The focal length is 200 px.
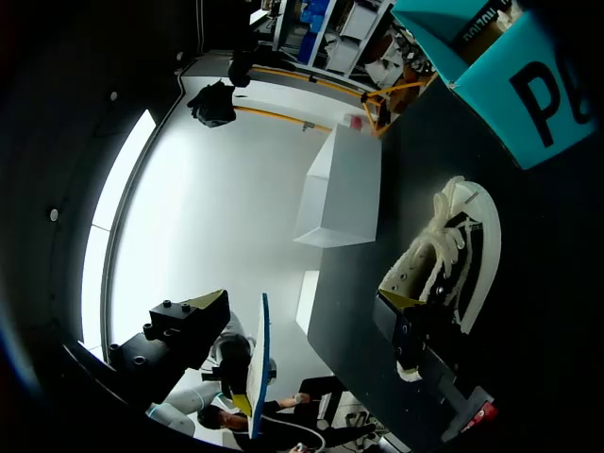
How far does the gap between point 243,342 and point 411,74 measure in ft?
7.335

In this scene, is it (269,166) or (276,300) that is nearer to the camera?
(276,300)

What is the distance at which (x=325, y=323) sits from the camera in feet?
1.995

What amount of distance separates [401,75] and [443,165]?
2.130m

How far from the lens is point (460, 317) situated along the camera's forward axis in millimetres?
144

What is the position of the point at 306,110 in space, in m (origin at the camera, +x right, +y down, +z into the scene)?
(0.035, -1.353, 2.112)

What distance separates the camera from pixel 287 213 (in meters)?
1.733

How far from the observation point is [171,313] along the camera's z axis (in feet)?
0.215

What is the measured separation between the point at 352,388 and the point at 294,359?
55.51 inches

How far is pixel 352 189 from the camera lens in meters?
0.455

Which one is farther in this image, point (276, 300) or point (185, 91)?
point (185, 91)

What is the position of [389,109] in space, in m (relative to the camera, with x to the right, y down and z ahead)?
(0.912, -1.212, 1.722)

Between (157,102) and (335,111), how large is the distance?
222.8 cm

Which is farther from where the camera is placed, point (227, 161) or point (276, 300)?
point (227, 161)

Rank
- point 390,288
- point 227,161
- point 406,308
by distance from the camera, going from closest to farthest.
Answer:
point 406,308, point 390,288, point 227,161

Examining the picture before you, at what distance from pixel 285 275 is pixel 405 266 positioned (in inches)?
58.33

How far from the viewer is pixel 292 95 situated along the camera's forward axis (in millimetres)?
1906

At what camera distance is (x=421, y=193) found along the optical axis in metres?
0.314

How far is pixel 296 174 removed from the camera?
1.833 metres

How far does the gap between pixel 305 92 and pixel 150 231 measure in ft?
6.916

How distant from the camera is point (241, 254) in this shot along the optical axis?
1577mm

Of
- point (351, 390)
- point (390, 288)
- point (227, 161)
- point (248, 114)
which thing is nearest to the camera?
point (390, 288)

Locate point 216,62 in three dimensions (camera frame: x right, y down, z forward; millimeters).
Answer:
(-1064, -1981, 1664)
